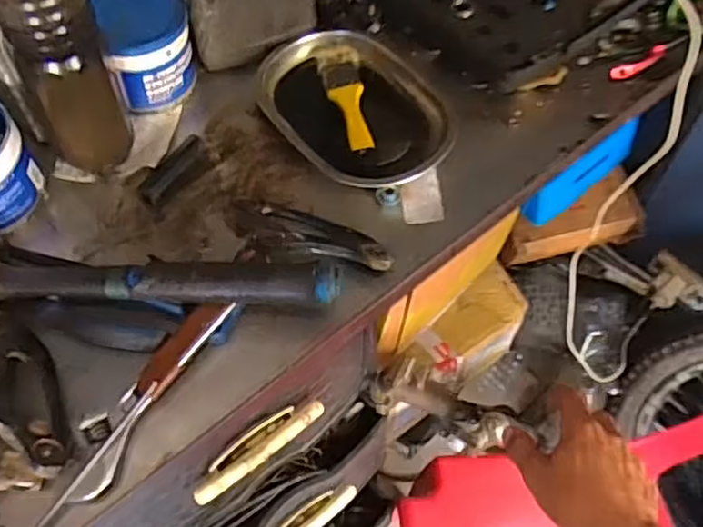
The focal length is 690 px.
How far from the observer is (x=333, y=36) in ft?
2.385

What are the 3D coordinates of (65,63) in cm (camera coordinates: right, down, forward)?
(-23.3, -16.3, 56.4)

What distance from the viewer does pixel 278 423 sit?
65.3cm

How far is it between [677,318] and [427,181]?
76.7cm

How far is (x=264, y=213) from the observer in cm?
62.7

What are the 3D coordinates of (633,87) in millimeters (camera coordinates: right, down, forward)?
(288, -180, 708)

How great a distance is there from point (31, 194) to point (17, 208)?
1.8cm

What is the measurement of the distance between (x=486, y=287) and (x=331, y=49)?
47.0cm

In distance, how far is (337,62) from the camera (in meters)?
0.729

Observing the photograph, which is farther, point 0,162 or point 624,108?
point 624,108

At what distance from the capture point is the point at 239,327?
1.922ft

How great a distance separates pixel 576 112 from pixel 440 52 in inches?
6.05

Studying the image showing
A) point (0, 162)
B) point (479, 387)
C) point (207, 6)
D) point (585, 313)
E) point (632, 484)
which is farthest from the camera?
point (479, 387)

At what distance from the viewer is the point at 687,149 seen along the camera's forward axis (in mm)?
1053

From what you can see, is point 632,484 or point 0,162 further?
point 0,162

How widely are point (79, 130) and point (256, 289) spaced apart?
23.4 centimetres

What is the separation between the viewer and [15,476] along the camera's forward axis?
49.7cm

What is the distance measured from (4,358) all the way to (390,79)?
0.452 metres

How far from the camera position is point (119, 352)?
608mm

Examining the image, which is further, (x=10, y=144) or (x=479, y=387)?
(x=479, y=387)

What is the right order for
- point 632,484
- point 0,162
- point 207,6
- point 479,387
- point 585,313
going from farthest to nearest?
point 479,387 → point 585,313 → point 207,6 → point 0,162 → point 632,484

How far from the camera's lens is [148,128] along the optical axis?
0.700 m

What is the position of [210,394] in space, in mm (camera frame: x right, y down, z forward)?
(-117, 109, 574)
